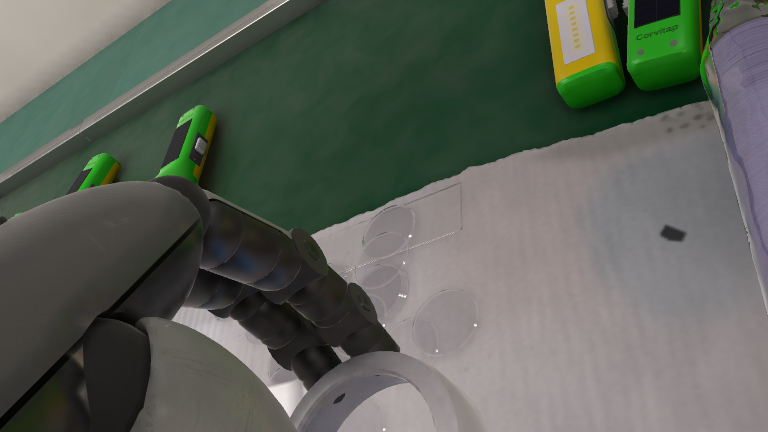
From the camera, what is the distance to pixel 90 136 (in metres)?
0.954

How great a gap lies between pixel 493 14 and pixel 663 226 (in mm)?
271

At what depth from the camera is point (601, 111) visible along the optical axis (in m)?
0.412

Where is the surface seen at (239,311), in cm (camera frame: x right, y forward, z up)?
(-3.5, 15.9, -2.3)

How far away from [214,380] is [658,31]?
1.215 ft

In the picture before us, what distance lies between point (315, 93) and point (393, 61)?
0.095 metres

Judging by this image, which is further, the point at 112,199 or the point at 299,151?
the point at 299,151

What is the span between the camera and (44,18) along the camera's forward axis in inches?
46.43

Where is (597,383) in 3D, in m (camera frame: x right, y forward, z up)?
(0.102, 0.311, -0.080)

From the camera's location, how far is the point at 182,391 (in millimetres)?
73

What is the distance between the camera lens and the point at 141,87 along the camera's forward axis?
89.1cm

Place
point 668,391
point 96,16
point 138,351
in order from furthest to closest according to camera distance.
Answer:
point 96,16 → point 668,391 → point 138,351

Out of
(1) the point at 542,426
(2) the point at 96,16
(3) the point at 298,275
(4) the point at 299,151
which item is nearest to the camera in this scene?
(3) the point at 298,275

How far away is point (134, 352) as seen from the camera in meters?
0.074

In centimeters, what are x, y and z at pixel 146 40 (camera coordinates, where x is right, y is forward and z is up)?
(-38.9, 107.0, 28.8)

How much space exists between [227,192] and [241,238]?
52.9 cm

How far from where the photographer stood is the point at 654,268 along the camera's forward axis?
325 millimetres

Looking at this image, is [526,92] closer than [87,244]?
No

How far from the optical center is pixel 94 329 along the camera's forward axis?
74mm

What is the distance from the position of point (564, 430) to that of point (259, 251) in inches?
8.99

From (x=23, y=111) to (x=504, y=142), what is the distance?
1186mm

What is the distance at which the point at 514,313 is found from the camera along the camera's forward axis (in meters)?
0.360

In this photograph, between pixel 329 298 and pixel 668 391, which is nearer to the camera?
pixel 329 298
